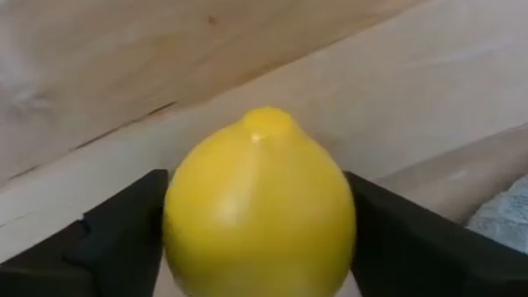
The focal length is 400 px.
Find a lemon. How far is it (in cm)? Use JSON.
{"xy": [258, 218], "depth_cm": 7.4}
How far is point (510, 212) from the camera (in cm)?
10.8
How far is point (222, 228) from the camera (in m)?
0.07
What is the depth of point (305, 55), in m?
0.10
